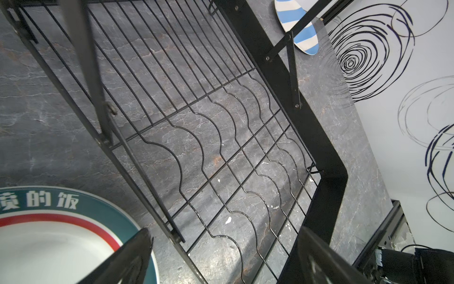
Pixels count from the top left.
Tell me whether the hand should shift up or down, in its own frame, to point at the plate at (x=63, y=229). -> Move down.
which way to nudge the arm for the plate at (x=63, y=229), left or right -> I'm going with left.
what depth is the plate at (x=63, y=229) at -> It's about 138 mm away.
